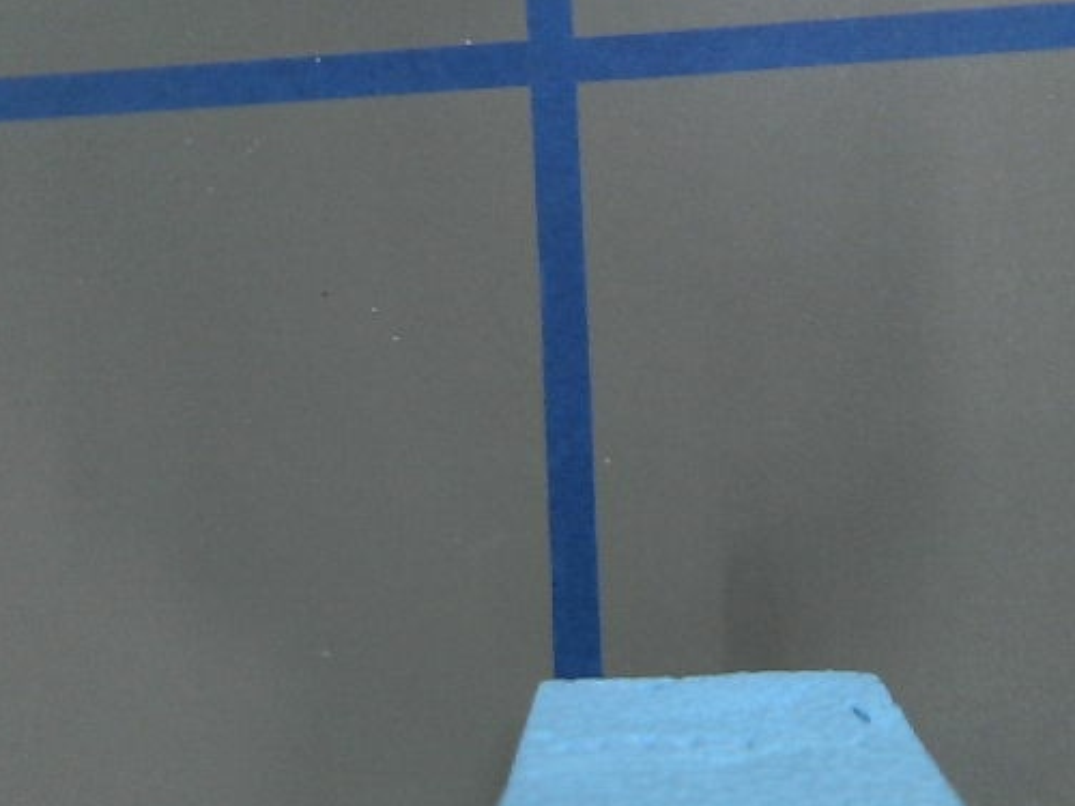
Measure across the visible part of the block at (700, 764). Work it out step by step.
Physical span: about 5.2 cm
Edge pixels: (514, 764), (934, 764)
Apparent span = 934 - 514 = 420 px
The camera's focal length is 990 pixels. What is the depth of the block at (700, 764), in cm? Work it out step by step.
Distance from the camera = focal length * physical span / apparent span = 990 * 5.2 / 420 = 12.3 cm
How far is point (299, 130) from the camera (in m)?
0.212
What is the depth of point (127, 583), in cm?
20.8
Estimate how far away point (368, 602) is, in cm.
20.5
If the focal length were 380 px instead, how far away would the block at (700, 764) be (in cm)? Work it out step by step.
Distance from the camera = focal length * physical span / apparent span = 380 * 5.2 / 420 = 4.7 cm
